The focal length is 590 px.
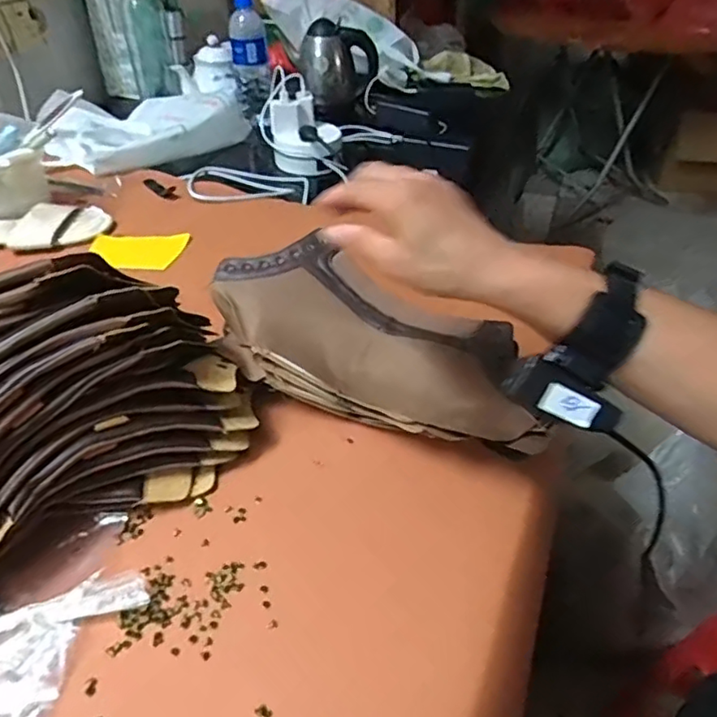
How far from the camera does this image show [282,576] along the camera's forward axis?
0.418 m

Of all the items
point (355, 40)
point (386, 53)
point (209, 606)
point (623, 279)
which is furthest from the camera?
point (386, 53)

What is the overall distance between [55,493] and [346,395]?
0.228m

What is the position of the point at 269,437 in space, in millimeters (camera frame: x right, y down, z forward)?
(-76, 68, 512)

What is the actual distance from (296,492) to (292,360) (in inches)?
4.76

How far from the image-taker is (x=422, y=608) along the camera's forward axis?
420 mm

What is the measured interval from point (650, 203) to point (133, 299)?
210.5cm

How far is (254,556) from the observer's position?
0.430m

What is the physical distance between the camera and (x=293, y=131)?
3.229 feet

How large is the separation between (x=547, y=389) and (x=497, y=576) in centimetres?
16.8

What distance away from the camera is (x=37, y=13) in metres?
1.092

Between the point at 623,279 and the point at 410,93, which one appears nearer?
the point at 623,279

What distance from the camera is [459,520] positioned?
45.5 cm

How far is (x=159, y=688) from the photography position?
0.361 meters

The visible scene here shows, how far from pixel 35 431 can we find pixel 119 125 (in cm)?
78.0

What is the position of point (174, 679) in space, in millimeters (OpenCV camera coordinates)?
(-112, 196, 365)

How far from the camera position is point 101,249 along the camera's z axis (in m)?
0.767

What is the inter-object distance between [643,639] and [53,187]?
110.5cm

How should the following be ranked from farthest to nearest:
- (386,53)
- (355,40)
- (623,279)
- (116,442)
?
(386,53) > (355,40) > (116,442) > (623,279)

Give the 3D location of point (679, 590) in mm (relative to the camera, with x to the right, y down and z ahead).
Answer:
(418, 302, 749)

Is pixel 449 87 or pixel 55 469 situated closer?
pixel 55 469

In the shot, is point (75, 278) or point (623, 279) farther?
point (75, 278)

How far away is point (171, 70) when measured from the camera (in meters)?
1.192
